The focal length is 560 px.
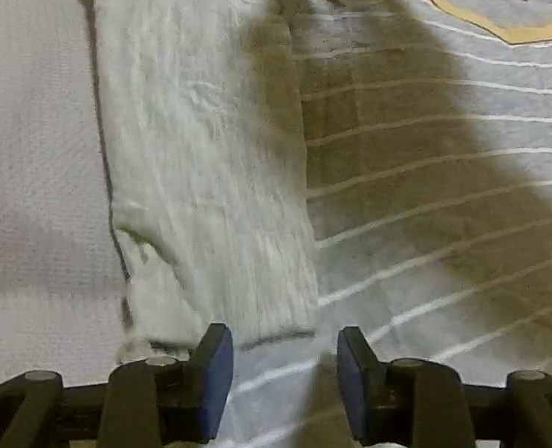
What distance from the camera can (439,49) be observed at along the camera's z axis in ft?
0.809

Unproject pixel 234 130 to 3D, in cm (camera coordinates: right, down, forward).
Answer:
(-1.4, -3.1, 18.0)

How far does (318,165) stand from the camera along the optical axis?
189mm

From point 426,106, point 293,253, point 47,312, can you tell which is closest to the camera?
point 47,312

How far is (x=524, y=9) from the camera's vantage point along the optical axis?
305mm

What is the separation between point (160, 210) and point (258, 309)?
3.9 centimetres

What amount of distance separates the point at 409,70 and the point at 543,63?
109 millimetres

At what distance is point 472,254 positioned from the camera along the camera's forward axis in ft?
0.638

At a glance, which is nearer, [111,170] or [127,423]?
[127,423]

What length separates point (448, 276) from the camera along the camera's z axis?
0.186m

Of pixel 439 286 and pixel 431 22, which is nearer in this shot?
pixel 439 286

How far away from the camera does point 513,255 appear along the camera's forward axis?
201mm

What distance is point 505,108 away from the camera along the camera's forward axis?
245mm

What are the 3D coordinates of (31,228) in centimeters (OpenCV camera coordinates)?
(-6.6, 0.1, 14.0)

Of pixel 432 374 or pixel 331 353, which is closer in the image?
pixel 432 374

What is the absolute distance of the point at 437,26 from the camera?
25.6 centimetres

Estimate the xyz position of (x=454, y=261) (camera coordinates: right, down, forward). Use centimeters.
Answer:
(6.3, 1.3, 19.0)

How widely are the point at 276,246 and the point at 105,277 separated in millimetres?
51

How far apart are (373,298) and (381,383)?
6.7 centimetres

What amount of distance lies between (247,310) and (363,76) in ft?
0.377

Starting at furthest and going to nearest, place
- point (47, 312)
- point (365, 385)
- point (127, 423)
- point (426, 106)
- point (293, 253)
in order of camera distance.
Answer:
1. point (426, 106)
2. point (293, 253)
3. point (47, 312)
4. point (365, 385)
5. point (127, 423)

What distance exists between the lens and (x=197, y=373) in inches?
4.20
